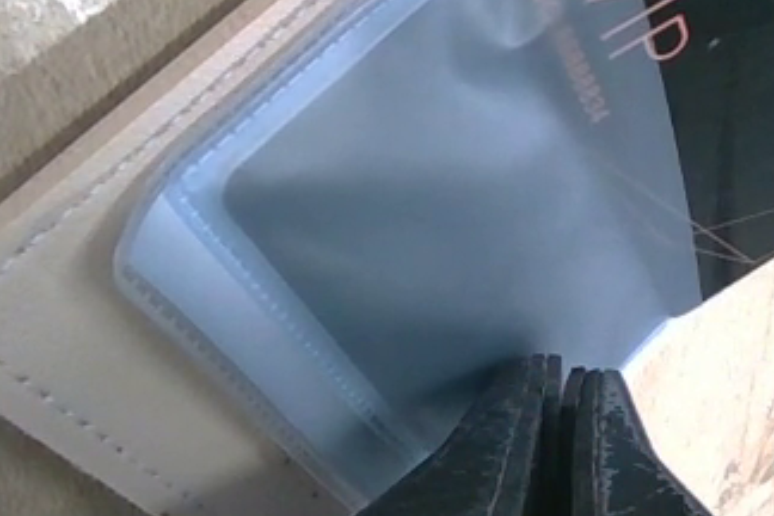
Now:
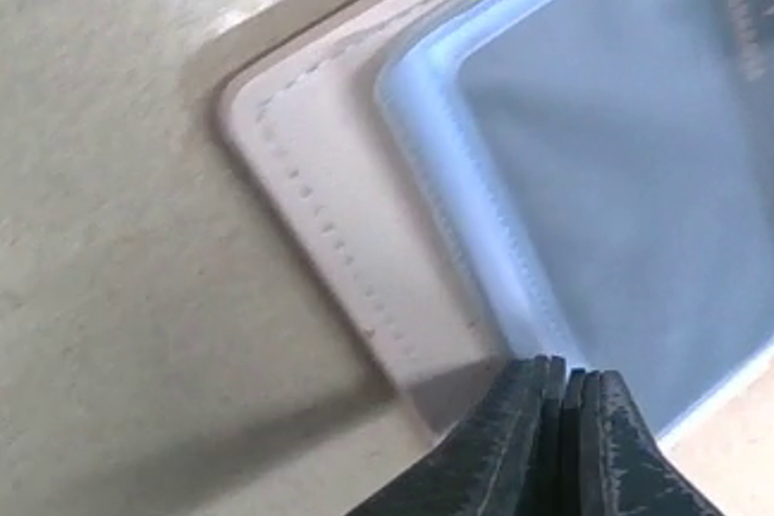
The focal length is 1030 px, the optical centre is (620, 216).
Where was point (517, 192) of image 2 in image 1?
[302, 328]
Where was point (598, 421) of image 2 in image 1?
on the gripper
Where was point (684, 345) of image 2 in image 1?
hidden
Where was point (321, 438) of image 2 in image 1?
out of view
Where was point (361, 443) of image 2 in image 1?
out of view
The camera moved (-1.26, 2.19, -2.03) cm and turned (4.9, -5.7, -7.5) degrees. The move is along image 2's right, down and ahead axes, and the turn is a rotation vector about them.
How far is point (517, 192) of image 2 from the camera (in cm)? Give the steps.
Same point in image 1: (302, 328)
Lens distortion: small
Corrected for the turn = (302, 328) rotated by (-4.9, 5.7, 7.5) degrees = (391, 378)
Parallax in y = 378 - 192 = 186 px
Pixels from centre = 378 - 216 = 162 px
Depth = (focal length * move down - pixels from centre * move ahead) / parallax = (1030 * 2.19 - 162 * (-2.03)) / 186 = (2255.7 - (-328.86)) / 186 = 2584.56 / 186 = 13.9 cm
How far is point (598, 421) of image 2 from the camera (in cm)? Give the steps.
Same point in image 1: it moves with the camera, so can't triangulate
Depth: about 11.5 cm
